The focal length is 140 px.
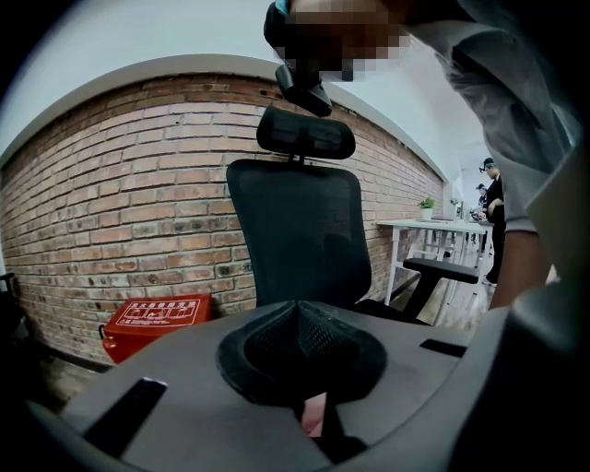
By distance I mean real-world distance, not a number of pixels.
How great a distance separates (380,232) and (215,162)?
101.4 cm

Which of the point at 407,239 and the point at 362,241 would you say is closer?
the point at 362,241

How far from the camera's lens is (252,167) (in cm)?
43.3

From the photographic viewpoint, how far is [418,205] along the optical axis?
115.1cm

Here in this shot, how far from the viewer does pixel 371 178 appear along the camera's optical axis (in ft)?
2.501

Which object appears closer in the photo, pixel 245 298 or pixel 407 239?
pixel 245 298

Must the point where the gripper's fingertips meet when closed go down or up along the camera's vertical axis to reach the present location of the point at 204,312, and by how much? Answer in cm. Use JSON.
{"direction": "down", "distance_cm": 19.3}

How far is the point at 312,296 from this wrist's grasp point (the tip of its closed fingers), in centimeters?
37.6

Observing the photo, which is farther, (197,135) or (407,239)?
(407,239)

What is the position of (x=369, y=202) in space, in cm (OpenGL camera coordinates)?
(44.6, 19.1, -78.2)

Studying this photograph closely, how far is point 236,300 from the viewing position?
524mm

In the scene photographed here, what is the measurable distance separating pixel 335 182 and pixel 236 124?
447 millimetres

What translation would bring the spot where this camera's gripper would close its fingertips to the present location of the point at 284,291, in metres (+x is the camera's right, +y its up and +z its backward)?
(-0.045, -0.130, -0.304)

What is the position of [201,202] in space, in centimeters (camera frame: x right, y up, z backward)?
(-33.5, 11.0, -43.0)

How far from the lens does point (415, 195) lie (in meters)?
1.086

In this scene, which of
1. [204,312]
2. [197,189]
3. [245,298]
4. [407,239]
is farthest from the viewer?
[407,239]

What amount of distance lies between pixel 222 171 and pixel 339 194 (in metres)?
0.451

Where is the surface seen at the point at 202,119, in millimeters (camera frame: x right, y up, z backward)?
(-349, 425, -370)

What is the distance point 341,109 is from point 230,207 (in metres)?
0.793

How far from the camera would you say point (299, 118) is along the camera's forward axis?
371 mm

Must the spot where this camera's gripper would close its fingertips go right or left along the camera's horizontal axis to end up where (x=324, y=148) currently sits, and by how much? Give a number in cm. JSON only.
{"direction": "right", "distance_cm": 10.0}

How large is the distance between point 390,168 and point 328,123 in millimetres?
728

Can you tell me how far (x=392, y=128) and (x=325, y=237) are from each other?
1.097 m

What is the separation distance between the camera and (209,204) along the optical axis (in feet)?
1.454

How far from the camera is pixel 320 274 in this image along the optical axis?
1.556 feet

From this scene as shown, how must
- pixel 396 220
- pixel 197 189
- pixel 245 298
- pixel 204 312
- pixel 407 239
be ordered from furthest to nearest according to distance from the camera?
pixel 407 239 > pixel 396 220 > pixel 245 298 > pixel 197 189 > pixel 204 312

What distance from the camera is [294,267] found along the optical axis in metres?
0.445
